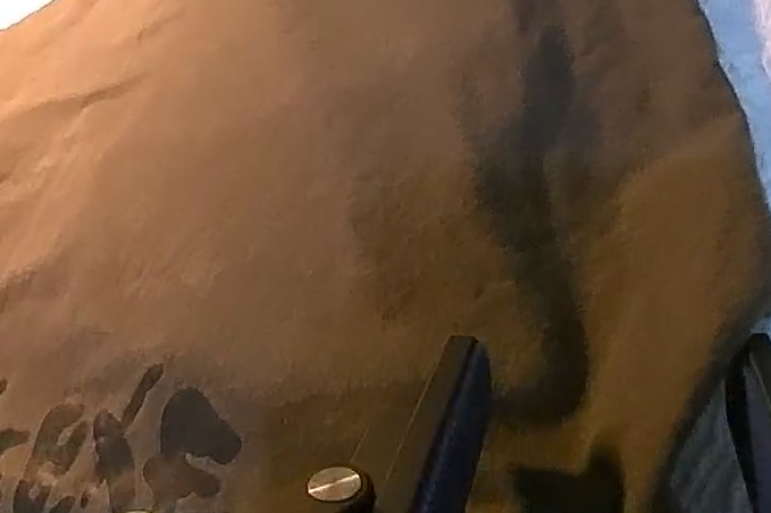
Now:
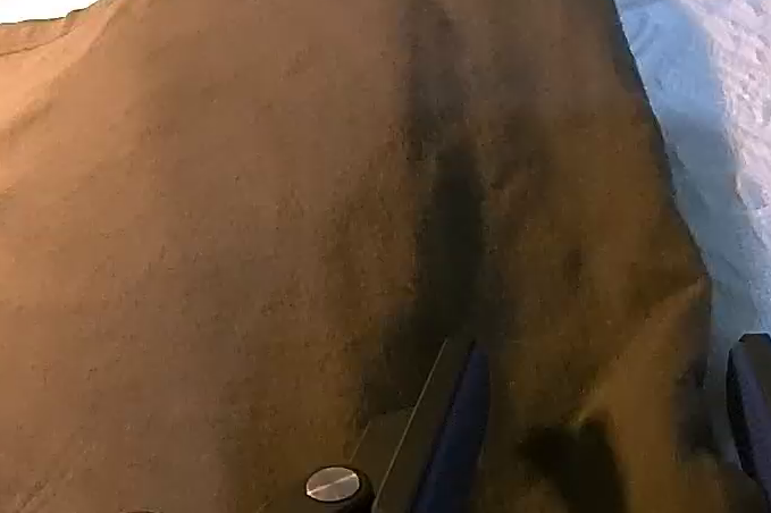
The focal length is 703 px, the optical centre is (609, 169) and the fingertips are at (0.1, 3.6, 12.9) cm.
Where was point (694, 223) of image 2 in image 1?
[730, 83]
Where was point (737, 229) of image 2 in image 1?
[762, 89]
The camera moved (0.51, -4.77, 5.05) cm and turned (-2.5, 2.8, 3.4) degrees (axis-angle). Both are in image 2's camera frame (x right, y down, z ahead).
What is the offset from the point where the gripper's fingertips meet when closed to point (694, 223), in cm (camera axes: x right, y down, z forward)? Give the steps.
Match in image 1: (730, 83)
Lens distortion: small
Corrected for the turn = (730, 83) rotated by (2.5, -2.8, -3.4) degrees = (689, 46)
Parallax in y = 46 − 223 = -177 px
Pixels from centre = 46 − 169 = -123 px
Depth = (focal length × move down − pixels from centre × move ahead) / parallax = (703 × (-4.77) − (-123) × 5.05) / (-177) = (-3353.31 − (-621.15)) / (-177) = -2732.16 / (-177) = 15.4 cm
Right of the camera = (x − centre x) × depth / focal length = (694 − 609) × 15.4 / 703 = 1.9 cm
Down from the camera = (y − centre y) × depth / focal length = (223 − 169) × 15.4 / 703 = 1.2 cm
Offset = (right, down, depth) − fingertips = (1.9, 1.2, 15.4) − (0.1, 3.6, 12.9) = (1.8, -2.4, 2.5) cm
Between the fingers? no
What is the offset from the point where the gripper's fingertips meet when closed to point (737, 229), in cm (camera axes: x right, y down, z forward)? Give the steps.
Match in image 1: (762, 89)
Lens distortion: small
Corrected for the turn = (762, 89) rotated by (2.5, -2.8, -3.4) degrees = (721, 51)
Parallax in y = 51 − 229 = -178 px
Pixels from centre = 51 − 169 = -118 px
Depth = (focal length × move down − pixels from centre × move ahead) / parallax = (703 × (-4.77) − (-118) × 5.05) / (-178) = (-3353.31 − (-595.9)) / (-178) = -2757.41 / (-178) = 15.5 cm
Right of the camera = (x − centre x) × depth / focal length = (737 − 609) × 15.5 / 703 = 2.8 cm
Down from the camera = (y − centre y) × depth / focal length = (229 − 169) × 15.5 / 703 = 1.3 cm
Offset = (right, down, depth) − fingertips = (2.8, 1.3, 15.5) − (0.1, 3.6, 12.9) = (2.7, -2.3, 2.6) cm
Between the fingers? no
